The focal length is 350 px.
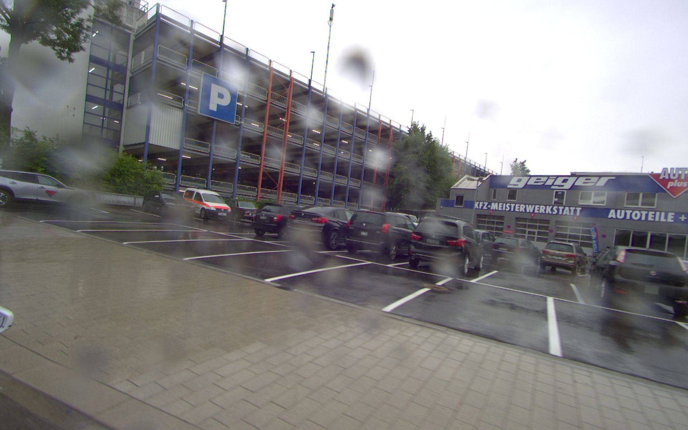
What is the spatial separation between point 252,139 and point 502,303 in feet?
108

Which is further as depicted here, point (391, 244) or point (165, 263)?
point (391, 244)

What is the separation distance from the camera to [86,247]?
26.6 ft

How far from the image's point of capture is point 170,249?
8998 millimetres

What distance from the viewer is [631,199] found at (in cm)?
4205

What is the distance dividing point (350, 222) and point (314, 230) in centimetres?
132

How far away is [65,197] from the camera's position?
16008 mm

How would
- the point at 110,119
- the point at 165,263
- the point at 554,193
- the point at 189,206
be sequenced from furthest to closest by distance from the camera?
the point at 554,193 → the point at 110,119 → the point at 189,206 → the point at 165,263

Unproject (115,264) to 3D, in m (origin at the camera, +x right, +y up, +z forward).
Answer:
(-4.45, -0.73, 6.83)

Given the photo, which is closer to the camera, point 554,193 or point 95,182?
point 95,182

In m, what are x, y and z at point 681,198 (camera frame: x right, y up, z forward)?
(31.78, 2.36, 33.45)

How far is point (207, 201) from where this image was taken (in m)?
22.6

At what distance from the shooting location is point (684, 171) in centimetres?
3337

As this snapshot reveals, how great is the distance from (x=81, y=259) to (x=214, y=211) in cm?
1561

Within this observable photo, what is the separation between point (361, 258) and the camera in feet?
39.5

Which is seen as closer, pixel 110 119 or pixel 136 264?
pixel 136 264

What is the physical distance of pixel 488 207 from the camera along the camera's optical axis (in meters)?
42.3

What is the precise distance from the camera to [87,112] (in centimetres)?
2802

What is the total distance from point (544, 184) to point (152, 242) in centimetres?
4327

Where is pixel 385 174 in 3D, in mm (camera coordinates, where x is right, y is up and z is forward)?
(5610, 6830, 50181)

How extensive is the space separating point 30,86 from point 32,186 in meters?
25.3

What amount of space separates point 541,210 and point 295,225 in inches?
1342

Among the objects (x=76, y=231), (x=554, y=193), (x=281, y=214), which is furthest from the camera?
(x=554, y=193)
